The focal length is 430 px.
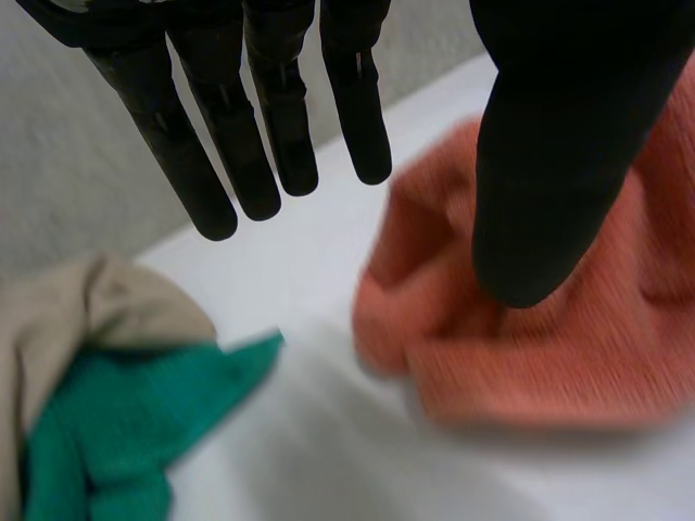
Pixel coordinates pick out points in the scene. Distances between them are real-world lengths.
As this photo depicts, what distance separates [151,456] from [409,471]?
144 millimetres

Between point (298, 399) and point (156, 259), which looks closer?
point (298, 399)

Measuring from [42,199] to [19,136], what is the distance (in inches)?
3.12

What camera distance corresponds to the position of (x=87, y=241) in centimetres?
58.9

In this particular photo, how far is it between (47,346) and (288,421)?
0.147m

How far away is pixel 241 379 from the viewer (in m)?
0.276

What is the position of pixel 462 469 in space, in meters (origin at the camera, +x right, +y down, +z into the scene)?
(0.053, 0.097, 0.199)

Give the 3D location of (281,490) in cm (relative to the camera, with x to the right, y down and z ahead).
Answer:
(-3.4, 11.5, 21.5)

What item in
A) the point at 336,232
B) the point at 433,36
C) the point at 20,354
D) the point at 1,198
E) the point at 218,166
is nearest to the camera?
the point at 20,354

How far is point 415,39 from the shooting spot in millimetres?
812

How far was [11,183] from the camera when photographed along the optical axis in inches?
20.78

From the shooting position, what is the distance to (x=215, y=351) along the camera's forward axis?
298 mm

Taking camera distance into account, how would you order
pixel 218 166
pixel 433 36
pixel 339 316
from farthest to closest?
pixel 433 36
pixel 218 166
pixel 339 316

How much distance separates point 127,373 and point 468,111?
526 mm

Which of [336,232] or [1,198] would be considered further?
[1,198]

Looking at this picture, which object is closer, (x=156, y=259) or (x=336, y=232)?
(x=336, y=232)

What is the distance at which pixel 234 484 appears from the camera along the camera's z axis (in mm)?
225

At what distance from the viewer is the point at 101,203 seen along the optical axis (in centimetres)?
58.7

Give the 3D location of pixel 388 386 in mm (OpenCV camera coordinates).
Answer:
(23, 70, 244)

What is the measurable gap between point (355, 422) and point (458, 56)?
0.863 metres

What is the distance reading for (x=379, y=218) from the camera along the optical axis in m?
0.414

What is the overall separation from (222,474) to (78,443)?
8.1 cm

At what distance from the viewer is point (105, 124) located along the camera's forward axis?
1.863ft
